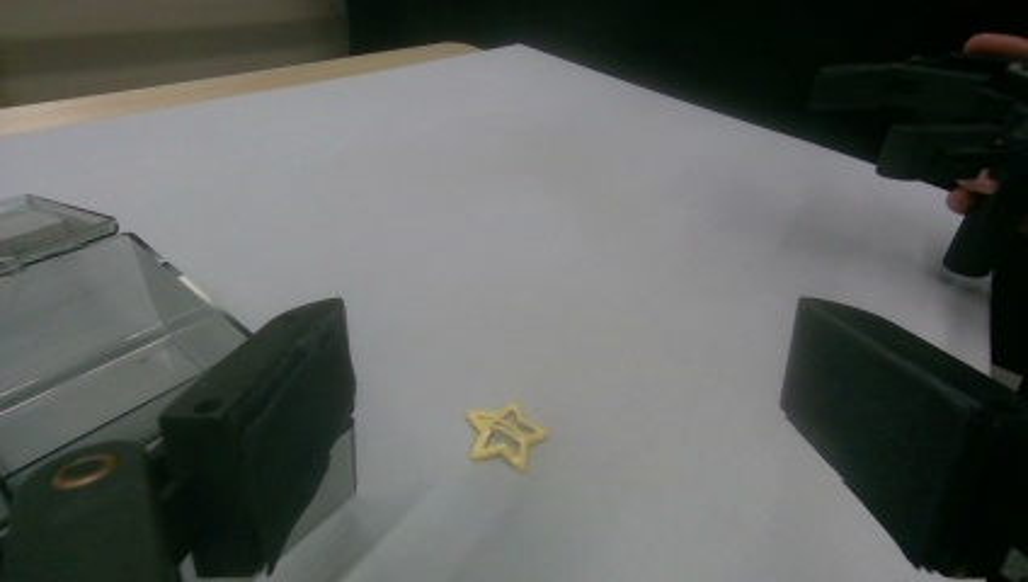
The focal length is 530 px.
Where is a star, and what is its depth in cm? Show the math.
Position in the image: (505, 435)
Edges: (474, 442), (546, 434)
Apparent span = √((546 − 474)² + (442 − 434)²) = 72 px
Real span ≈ 2.7 cm
Distance from the camera = focal length × real span / apparent span = 530 × 2.7 / 72 = 19.9 cm
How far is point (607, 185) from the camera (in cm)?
36.5
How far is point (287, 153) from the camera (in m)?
0.336
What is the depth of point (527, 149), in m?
0.395
